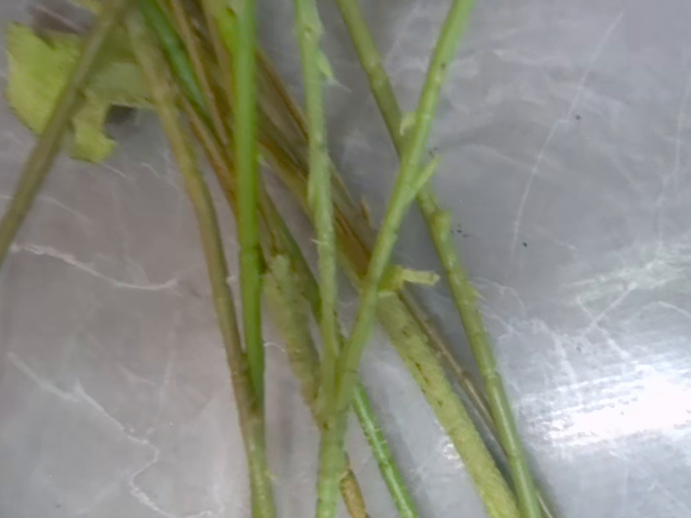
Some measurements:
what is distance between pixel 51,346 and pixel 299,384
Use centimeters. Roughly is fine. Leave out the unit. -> 9
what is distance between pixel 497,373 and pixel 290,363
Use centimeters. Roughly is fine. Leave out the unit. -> 6
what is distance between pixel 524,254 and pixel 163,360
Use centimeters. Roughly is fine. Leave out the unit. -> 12
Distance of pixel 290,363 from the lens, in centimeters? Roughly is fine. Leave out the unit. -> 16
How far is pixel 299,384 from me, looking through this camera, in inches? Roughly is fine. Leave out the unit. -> 6
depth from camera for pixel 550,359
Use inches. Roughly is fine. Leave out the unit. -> 6
